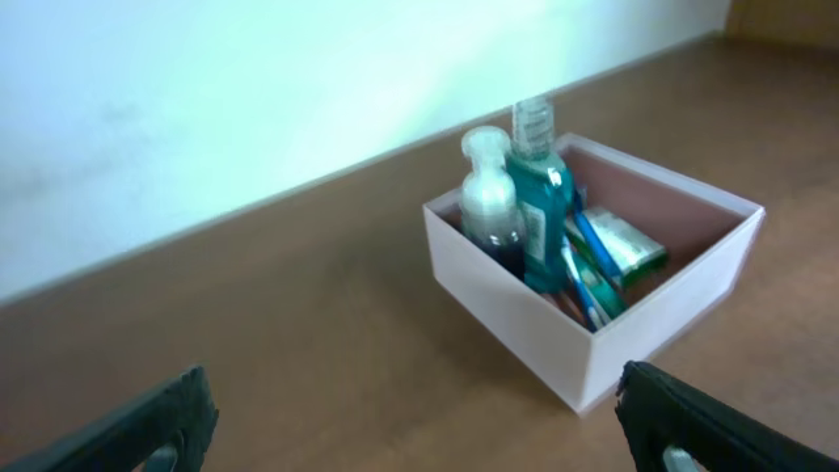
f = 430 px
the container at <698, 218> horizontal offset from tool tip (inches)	right 9.6
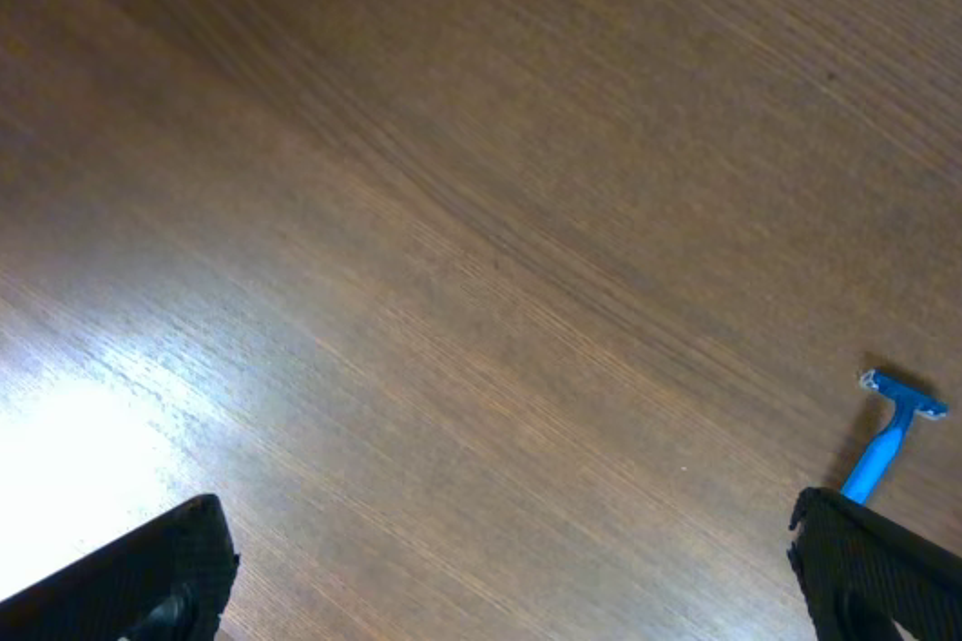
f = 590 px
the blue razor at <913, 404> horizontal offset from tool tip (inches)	right 8.2
